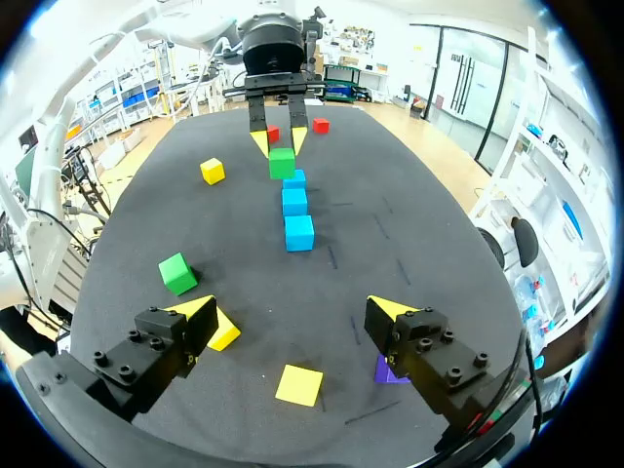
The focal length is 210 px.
> Between the point at (296,395) and the point at (191,262), which is nearer the lens?
The point at (296,395).
> What's the camera's distance to the point at (234,142)?
Around 43 cm.
> At what distance from the camera does the point at (167,177) appear?
Around 34 cm.
